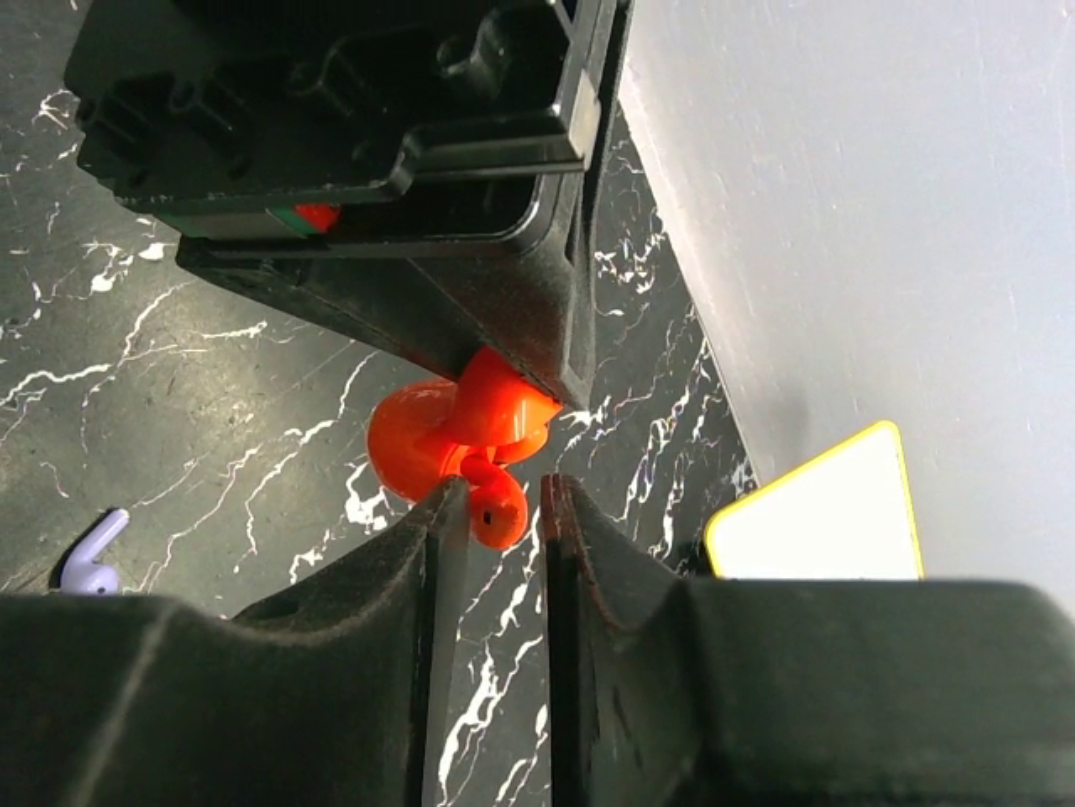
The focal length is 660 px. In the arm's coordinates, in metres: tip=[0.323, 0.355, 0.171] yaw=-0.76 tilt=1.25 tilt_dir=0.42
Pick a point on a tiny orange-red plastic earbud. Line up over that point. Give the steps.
Tiny orange-red plastic earbud: pixel (439, 429)
Spot straight below the gripper: (502, 484)
Gap right in the picture ≈ -0.010 m
Gap up in the picture ≈ 0.013 m
Picture right, in the arm's axes = (cos(yaw), sin(yaw)) = (cos(-0.76), sin(-0.76)) = (0.725, -0.689)
Picture up, in the arm's axes = (-sin(yaw), cos(yaw)) = (0.689, 0.725)
Move = gap right * picture right + gap up * picture up = -0.010 * (0.725, -0.689) + 0.013 * (0.689, 0.725) = (0.002, 0.016) m
Goal = tip + move = (0.323, 0.355) + (0.002, 0.016) = (0.325, 0.371) m
Distance to move = sqrt(0.002^2 + 0.016^2) = 0.016 m
Lined up before moving (within 0.02 m)? 0.016 < 0.02, so yes
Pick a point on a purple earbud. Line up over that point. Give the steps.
Purple earbud: pixel (84, 575)
Spot straight below the gripper: (502, 484)
Gap right in the picture ≈ -0.037 m
Gap up in the picture ≈ -0.023 m
Picture right, in the arm's axes = (cos(yaw), sin(yaw)) = (cos(-0.76), sin(-0.76)) = (0.725, -0.689)
Picture up, in the arm's axes = (-sin(yaw), cos(yaw)) = (0.689, 0.725)
Move = gap right * picture right + gap up * picture up = -0.037 * (0.725, -0.689) + (-0.023) * (0.689, 0.725) = (-0.043, 0.009) m
Goal = tip + move = (0.323, 0.355) + (-0.043, 0.009) = (0.280, 0.364) m
Distance to move = sqrt((-0.043)^2 + 0.009^2) = 0.044 m
Lined up before moving (within 0.02 m)? 0.044 >= 0.02, so no
